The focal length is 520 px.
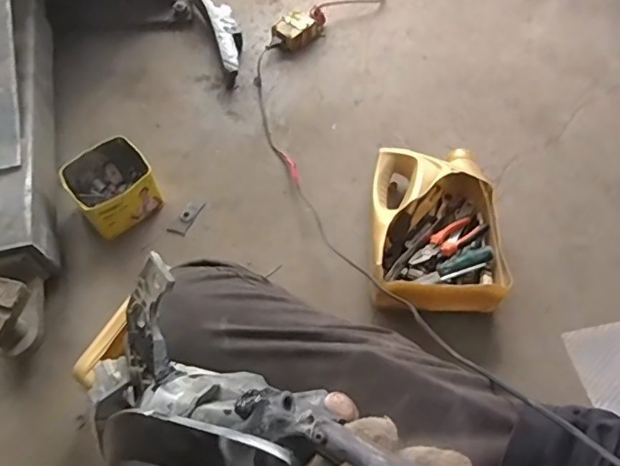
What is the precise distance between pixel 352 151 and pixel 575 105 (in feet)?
1.60

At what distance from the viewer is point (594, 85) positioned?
1.13 m

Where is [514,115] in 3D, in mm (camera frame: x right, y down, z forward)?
(422, -242, 1084)

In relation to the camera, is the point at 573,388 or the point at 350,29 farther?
the point at 350,29

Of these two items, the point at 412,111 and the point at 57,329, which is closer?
the point at 57,329

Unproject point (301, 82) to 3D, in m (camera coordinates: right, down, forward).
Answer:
(-0.019, -0.320, 1.120)

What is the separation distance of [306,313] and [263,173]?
591 mm

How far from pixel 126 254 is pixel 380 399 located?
0.68m

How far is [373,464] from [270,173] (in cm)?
81.5

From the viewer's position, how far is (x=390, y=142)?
1047 millimetres

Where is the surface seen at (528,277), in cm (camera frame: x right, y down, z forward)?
(37.3, 7.6, 89.7)

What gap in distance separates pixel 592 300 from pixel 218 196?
670 mm

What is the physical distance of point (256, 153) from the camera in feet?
3.34

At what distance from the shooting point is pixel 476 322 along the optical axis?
33.32 inches

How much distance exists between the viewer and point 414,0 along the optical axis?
4.209 ft

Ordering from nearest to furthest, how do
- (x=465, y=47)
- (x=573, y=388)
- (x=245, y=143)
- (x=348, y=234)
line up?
(x=573, y=388)
(x=348, y=234)
(x=245, y=143)
(x=465, y=47)

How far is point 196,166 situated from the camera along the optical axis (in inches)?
38.99

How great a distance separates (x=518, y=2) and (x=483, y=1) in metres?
0.09

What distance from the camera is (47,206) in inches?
34.57

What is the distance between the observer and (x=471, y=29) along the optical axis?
1223mm

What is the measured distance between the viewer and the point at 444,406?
1.237 feet

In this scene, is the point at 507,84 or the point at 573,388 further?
the point at 507,84

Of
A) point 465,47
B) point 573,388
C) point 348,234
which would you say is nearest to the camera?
point 573,388
